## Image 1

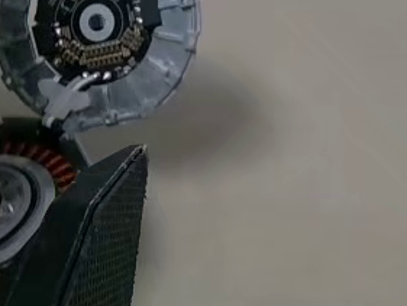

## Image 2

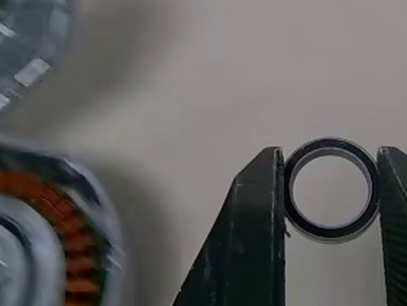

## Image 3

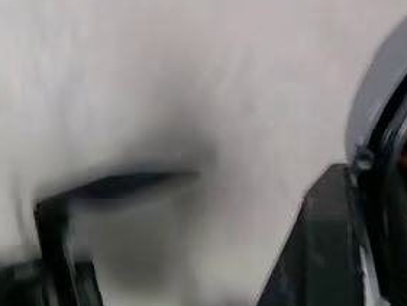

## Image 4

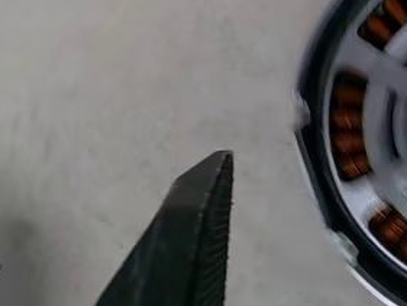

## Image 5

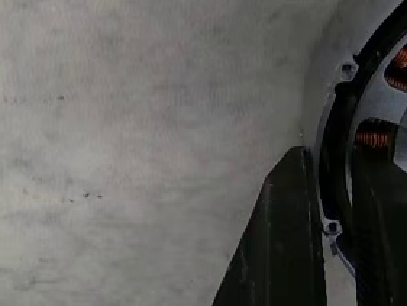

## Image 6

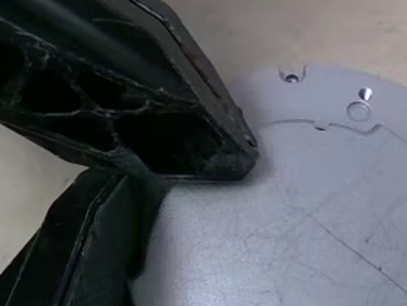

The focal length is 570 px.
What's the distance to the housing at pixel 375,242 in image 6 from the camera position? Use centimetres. 8.9
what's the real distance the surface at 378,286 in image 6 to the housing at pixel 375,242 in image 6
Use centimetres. 0.7
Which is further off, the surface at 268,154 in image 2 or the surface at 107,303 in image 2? surface at 107,303 in image 2
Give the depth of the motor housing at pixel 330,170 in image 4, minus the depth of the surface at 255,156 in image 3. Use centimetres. -12.7
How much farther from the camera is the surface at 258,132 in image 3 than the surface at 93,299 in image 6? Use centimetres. 17.5
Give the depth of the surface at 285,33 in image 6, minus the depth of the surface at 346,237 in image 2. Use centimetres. 5.2
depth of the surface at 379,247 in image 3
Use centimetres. 9.1
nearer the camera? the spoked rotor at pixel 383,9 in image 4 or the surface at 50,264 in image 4 spoked rotor at pixel 383,9 in image 4
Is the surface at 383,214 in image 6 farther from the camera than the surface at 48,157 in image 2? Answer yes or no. no
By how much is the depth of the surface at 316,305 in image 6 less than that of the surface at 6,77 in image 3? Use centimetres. 30.3
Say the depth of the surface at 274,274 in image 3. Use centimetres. 7.6
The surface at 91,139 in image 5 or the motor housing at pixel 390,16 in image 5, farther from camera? surface at 91,139 in image 5
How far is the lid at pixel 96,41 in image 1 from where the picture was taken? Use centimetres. 21.0
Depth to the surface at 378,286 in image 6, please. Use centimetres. 8.6
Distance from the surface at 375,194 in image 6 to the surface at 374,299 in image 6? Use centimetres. 1.7
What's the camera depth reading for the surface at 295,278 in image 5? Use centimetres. 7.0
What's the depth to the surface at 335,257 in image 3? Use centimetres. 7.4
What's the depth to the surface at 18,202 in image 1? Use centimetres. 21.0
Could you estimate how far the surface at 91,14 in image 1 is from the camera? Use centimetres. 20.6
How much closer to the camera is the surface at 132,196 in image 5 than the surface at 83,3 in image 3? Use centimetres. 17.8
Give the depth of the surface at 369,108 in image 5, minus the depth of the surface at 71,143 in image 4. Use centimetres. -13.2
